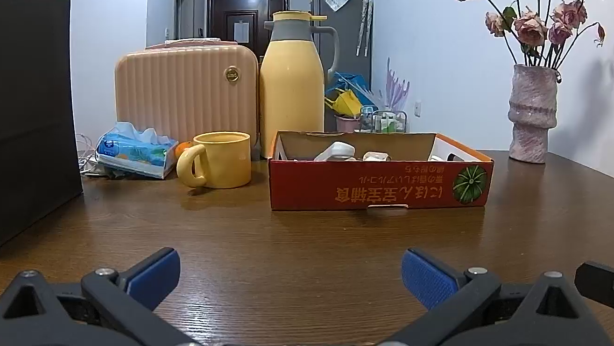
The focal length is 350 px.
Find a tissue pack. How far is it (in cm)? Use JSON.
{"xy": [137, 152], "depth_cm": 57.5}
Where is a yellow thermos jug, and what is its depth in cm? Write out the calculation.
Location: (292, 84)
Edges: (260, 82), (324, 89)
Size in pixels = √((324 - 260)² + (89 - 82)²) = 64 px
True size ≈ 13.6 cm
Depth = focal length × true size / size in pixels = 350 × 13.6 / 64 = 74.4 cm
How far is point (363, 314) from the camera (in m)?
0.26
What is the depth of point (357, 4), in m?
3.03
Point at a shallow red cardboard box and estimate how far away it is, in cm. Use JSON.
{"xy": [380, 187], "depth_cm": 45.7}
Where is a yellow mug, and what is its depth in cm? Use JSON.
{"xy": [219, 159], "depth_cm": 53.9}
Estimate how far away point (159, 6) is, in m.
2.85
